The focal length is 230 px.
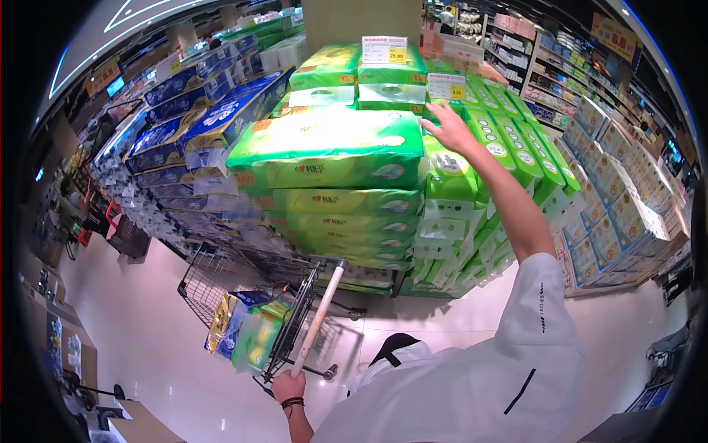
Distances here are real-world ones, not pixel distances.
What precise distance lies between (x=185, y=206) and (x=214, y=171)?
1.565 ft

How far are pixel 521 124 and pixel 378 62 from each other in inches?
22.03

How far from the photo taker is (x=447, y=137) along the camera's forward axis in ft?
1.392

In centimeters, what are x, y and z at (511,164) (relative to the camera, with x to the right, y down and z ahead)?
(40.0, -18.1, 49.6)

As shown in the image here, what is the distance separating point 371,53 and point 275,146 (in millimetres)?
445

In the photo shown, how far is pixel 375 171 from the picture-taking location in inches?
21.28

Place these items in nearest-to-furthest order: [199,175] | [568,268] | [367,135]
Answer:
[367,135]
[199,175]
[568,268]

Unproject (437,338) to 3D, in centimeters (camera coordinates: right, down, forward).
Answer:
(53.7, 75.7, 142.6)

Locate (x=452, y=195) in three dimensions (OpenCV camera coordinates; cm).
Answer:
(25.2, -10.0, 59.5)

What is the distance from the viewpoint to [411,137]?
523 millimetres

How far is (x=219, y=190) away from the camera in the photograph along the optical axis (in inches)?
26.48

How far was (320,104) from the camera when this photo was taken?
2.122ft

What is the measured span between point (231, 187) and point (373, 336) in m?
1.302

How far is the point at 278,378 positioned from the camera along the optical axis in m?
0.499

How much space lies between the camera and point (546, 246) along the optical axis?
291 millimetres

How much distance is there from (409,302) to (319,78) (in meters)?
1.445

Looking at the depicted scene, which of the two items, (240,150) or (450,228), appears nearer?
(240,150)

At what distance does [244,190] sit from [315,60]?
21.71 inches

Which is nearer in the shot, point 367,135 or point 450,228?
point 367,135

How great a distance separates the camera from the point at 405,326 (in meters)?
1.503

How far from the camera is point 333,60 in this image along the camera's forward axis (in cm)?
64.6

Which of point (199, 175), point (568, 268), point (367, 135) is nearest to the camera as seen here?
point (367, 135)
